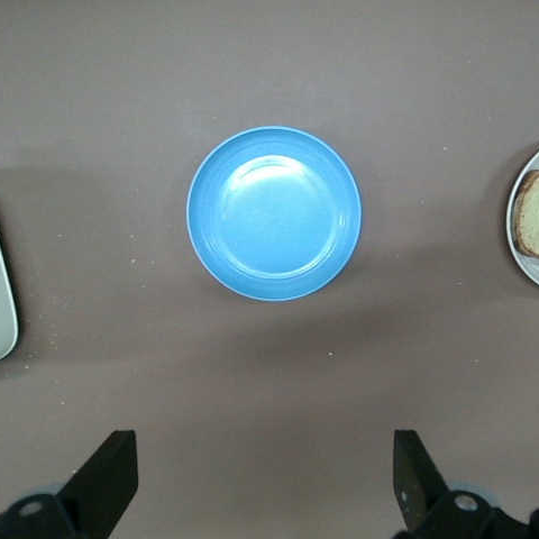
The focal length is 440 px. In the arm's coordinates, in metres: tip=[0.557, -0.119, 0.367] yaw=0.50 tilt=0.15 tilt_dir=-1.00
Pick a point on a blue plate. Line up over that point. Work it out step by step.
Blue plate: pixel (274, 207)
Going straight down, the gripper lands at: (282, 254)
Offset right in the image ≈ -0.008 m
Offset up in the image ≈ 0.057 m
Image right, in the arm's axes = (cos(yaw), sin(yaw)) = (cos(0.50), sin(0.50)) = (0.878, 0.479)
Image up, in the arm's axes = (-sin(yaw), cos(yaw)) = (-0.479, 0.878)
Move = offset right × image right + offset up × image up = -0.008 × (0.878, 0.479) + 0.057 × (-0.479, 0.878) = (-0.034, 0.046) m
New position = tip + move = (0.557, -0.119) + (-0.034, 0.046) = (0.523, -0.073) m
Distance to move = √((-0.034)² + 0.046²) = 0.057 m
Lined up already (within 0.02 m)? 0.057 ≥ 0.02, so no
